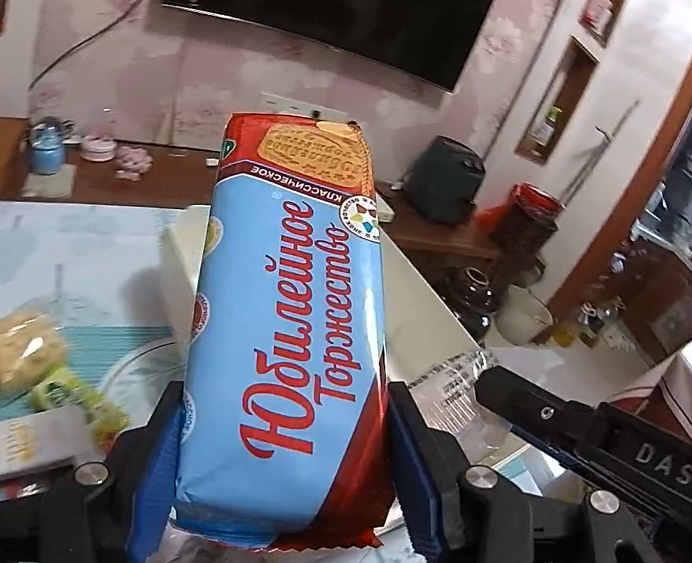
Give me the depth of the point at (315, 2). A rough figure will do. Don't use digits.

forty-four inches

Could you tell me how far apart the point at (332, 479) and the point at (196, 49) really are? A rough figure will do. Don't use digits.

fifty-two inches

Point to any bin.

(180, 254)

